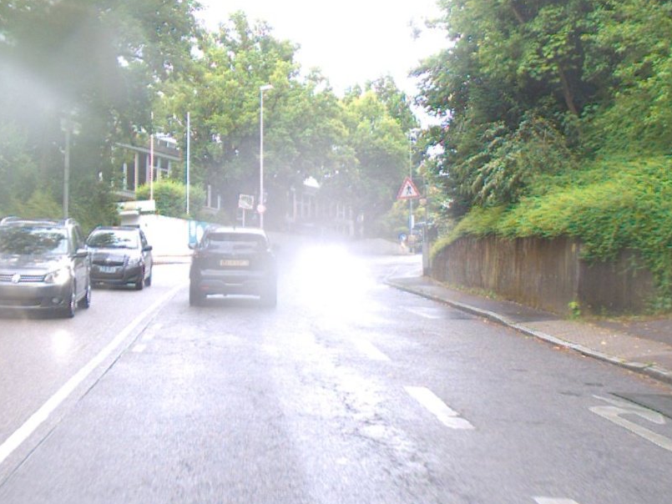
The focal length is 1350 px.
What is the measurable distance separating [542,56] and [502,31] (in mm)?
2169

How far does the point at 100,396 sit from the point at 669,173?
52.2ft

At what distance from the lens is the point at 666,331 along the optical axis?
20.2 metres

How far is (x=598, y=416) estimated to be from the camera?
11.7 metres

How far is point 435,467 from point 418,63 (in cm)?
3199

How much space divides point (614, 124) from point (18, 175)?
23.2 metres

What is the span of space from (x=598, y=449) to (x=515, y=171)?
829 inches

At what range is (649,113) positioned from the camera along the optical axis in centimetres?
2597

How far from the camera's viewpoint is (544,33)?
100 ft

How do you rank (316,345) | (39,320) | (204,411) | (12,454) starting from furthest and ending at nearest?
(39,320), (316,345), (204,411), (12,454)

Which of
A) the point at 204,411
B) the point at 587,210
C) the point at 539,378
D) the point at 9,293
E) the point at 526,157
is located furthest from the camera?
the point at 526,157

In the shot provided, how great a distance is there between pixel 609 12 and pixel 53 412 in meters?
19.5

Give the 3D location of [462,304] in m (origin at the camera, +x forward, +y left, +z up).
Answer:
(29.54, -2.75, -1.07)

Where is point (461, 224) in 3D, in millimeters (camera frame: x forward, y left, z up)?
(36528, -3363, 730)

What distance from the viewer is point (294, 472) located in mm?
8484

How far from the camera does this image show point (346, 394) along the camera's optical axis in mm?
12778

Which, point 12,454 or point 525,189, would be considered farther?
point 525,189

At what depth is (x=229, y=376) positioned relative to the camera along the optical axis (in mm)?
13890

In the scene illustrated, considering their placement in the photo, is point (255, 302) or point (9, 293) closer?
point (9, 293)

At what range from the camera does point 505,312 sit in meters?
25.5

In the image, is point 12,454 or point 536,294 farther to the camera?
point 536,294

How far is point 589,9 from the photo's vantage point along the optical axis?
98.8ft

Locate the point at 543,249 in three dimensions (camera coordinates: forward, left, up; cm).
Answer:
(2786, -425, 6)
